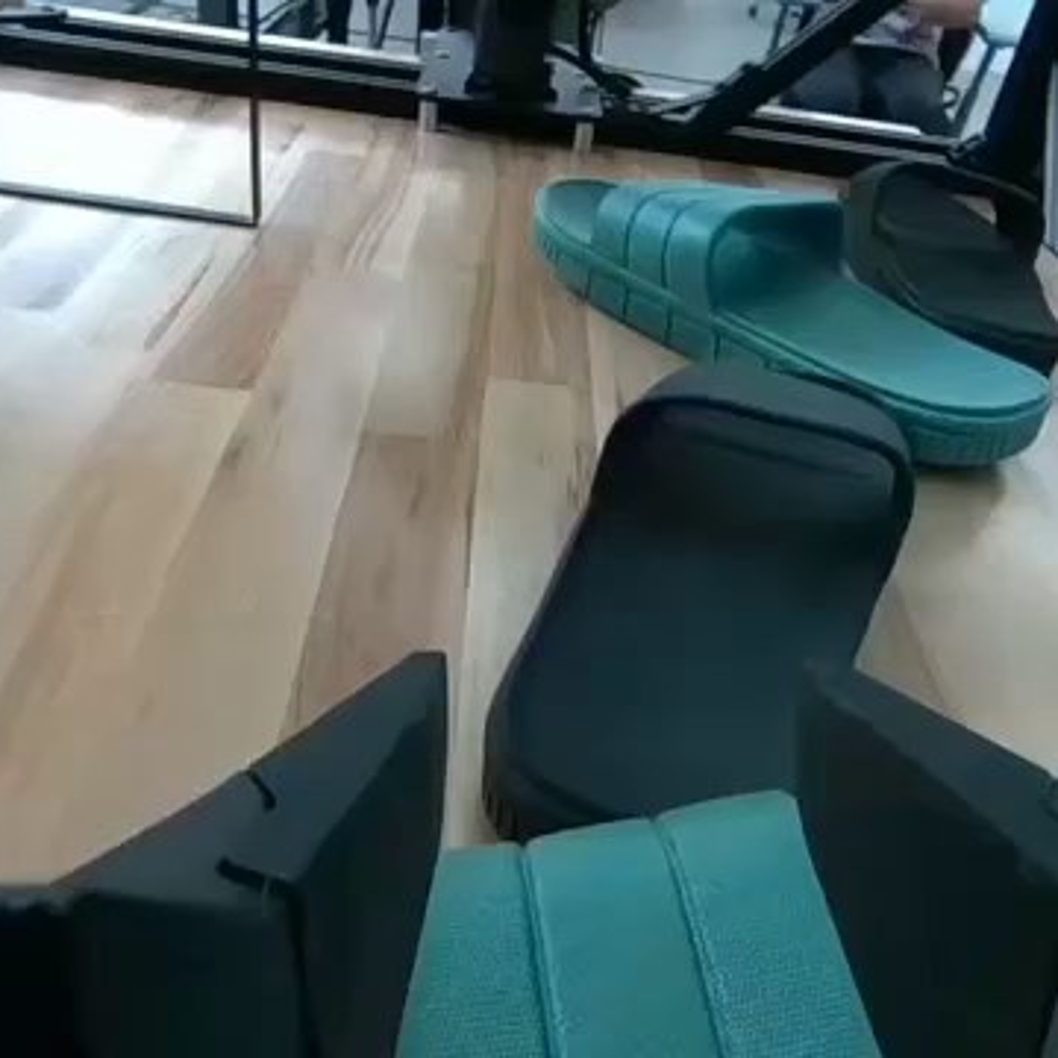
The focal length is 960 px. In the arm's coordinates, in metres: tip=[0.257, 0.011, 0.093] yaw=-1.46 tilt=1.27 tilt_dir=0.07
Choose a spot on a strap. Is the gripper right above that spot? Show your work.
Strap: pixel (630, 927)
Going straight down, the gripper lands at: (568, 972)
Gap right in the picture ≈ 0.010 m
Gap up in the picture ≈ 0.007 m
Picture right, in the arm's axes = (cos(yaw), sin(yaw)) = (cos(-1.46), sin(-1.46)) = (0.111, -0.994)
Picture up, in the arm's axes = (-sin(yaw), cos(yaw)) = (0.994, 0.111)
Move = gap right × picture right + gap up × picture up = 0.010 × (0.111, -0.994) + 0.007 × (0.994, 0.111) = (0.008, -0.009) m
New position = tip + move = (0.257, 0.011) + (0.008, -0.009) = (0.265, 0.002) m
Length of the move = √(0.008² + (-0.009)²) = 0.012 m
Lined up (within 0.02 m)? 0.012 < 0.02, so yes
